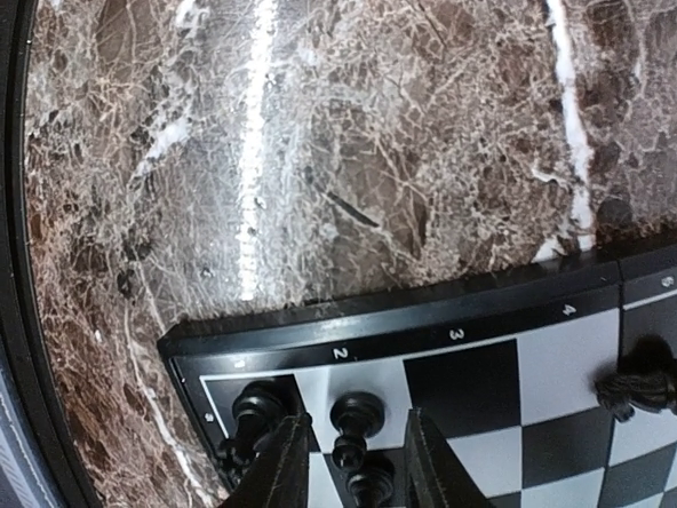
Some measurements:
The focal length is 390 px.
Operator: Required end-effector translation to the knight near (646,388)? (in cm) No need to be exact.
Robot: right: 8 centimeters, up: 1 centimeter and back: 0 centimeters
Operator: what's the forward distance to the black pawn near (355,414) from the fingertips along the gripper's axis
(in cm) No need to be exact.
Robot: 1 centimeter
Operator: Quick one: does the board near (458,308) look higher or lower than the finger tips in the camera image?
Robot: higher
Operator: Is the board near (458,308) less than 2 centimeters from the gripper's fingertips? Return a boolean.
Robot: false
